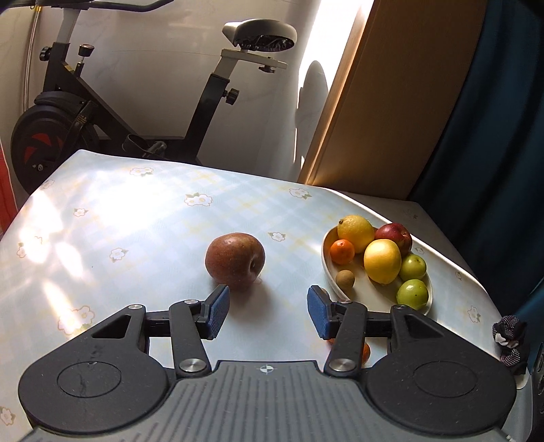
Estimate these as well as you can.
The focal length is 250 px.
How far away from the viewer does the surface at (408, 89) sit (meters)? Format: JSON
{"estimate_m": 0.423}
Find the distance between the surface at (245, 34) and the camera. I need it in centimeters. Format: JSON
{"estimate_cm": 47.8}
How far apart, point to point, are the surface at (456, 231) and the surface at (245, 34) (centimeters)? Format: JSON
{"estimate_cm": 74.2}
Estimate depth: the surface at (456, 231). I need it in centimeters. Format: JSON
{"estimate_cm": 55.0}
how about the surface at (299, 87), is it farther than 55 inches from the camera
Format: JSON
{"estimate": false}
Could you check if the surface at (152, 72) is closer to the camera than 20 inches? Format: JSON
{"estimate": false}
